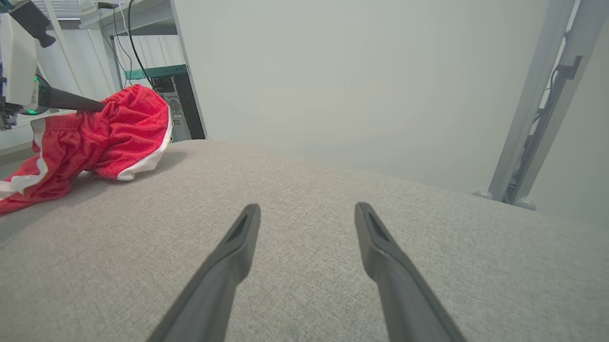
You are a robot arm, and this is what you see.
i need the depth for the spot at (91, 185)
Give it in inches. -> It's about 12.5 in away.
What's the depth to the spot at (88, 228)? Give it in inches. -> Somewhere near 8.9 in.
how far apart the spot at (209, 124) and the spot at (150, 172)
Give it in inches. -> Around 25.7 in, point to point.
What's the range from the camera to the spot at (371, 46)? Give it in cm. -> Looks like 49.4 cm.
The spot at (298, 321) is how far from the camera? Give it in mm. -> About 130 mm from the camera.
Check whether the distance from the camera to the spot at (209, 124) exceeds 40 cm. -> yes
